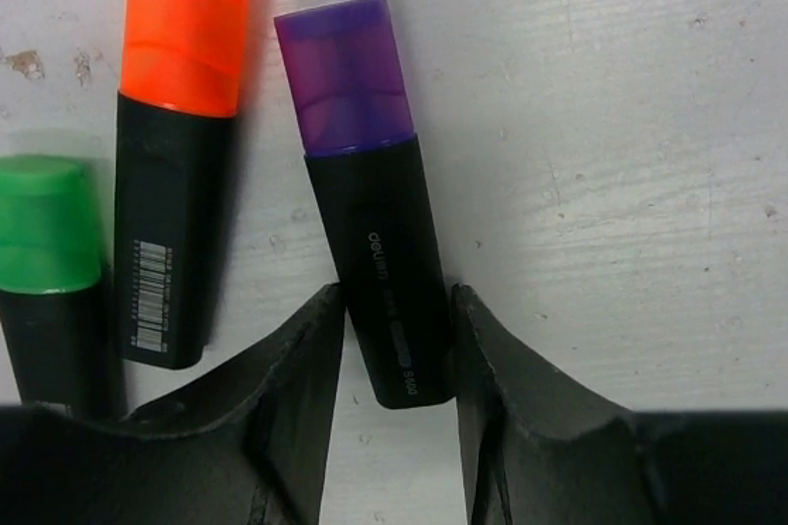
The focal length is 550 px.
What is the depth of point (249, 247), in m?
0.150
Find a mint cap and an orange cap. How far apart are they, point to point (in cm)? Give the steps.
Mint cap: pixel (36, 198), depth ≈ 13.3 cm
Orange cap: pixel (187, 7), depth ≈ 11.8 cm
Offset across the image ≈ 6.0 cm
Depth offset = 13.3 - 11.8 = 1.5 cm
Straight-line distance = √(offset across the image² + depth offset²) = √(6.0² + 1.5²) = 6.2 cm
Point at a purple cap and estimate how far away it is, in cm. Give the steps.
Location: (339, 55)
Edges: (329, 5), (359, 150)
Apparent size = √((359 - 329)² + (150 - 5)²) = 148 px
True size ≈ 3.2 cm
Distance from the camera = focal length · true size / apparent size = 550 · 3.2 / 148 = 11.9 cm
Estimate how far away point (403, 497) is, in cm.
17.2
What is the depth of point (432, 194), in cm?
14.3
